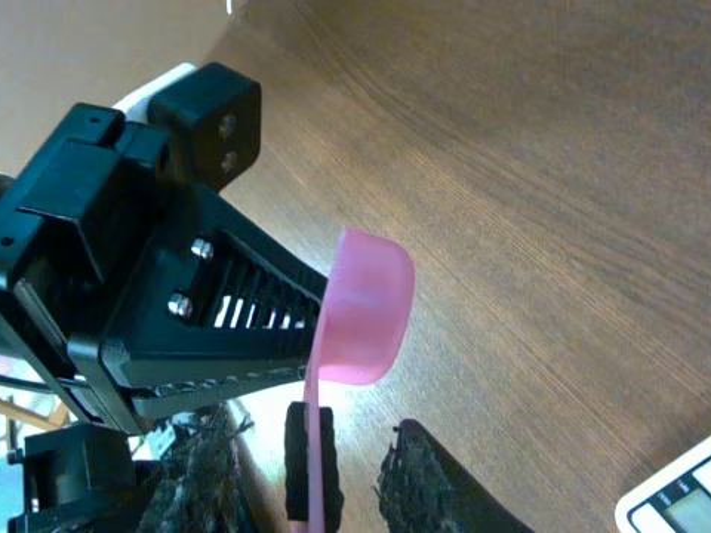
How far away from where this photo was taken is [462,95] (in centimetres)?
41.4

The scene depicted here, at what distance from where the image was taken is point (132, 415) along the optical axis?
0.495 ft

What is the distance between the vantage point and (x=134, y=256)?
135mm

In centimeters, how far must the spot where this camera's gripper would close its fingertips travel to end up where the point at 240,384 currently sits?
5.9

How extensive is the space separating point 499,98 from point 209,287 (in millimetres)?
324

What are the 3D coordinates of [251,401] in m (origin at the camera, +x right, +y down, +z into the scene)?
(-0.097, 0.126, 0.441)

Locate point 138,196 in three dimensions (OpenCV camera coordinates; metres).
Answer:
(-0.063, -0.020, 0.135)

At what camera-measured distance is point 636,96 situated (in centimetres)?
33.1

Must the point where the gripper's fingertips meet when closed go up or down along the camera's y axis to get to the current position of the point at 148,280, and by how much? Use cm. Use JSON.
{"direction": "up", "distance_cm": 3.1}

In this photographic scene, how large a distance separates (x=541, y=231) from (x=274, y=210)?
0.902ft

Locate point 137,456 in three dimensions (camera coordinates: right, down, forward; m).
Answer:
(-0.207, 0.181, 0.439)

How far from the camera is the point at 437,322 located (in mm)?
359

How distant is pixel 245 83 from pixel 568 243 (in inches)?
9.19

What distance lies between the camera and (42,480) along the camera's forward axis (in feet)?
0.941

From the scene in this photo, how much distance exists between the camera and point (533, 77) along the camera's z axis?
380mm

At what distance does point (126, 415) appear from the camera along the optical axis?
150 millimetres

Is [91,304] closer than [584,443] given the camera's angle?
Yes

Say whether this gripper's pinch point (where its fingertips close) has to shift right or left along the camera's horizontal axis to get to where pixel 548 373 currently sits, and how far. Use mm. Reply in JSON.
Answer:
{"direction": "right", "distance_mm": 126}

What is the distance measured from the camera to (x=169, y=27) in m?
0.673

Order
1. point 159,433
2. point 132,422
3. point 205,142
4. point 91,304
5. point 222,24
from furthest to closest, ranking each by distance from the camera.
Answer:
1. point 222,24
2. point 159,433
3. point 205,142
4. point 132,422
5. point 91,304

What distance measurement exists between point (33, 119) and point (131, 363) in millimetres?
717

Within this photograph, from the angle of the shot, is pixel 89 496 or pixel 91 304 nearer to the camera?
pixel 91 304

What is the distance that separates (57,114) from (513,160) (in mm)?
648

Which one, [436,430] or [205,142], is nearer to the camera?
[205,142]

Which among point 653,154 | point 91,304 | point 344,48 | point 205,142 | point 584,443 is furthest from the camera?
point 344,48

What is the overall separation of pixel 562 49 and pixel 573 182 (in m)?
0.115

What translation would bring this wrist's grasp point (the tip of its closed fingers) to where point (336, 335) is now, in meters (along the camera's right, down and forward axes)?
(0.003, -0.016, 0.036)
